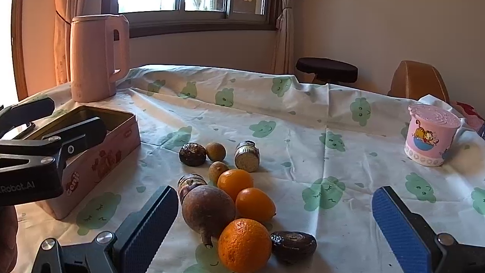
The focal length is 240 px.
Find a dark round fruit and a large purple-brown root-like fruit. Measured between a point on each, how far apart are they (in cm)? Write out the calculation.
Dark round fruit: at (191, 153), depth ≈ 29.2 cm
Large purple-brown root-like fruit: at (209, 209), depth ≈ 18.0 cm
Offset in the image plane ≈ 6.1 cm
Depth offset = 29.2 - 18.0 = 11.2 cm
Total distance = √(offset in the image plane² + depth offset²) = √(6.1² + 11.2²) = 12.8 cm
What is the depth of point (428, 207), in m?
0.241
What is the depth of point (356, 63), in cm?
237.7
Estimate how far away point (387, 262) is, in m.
0.173
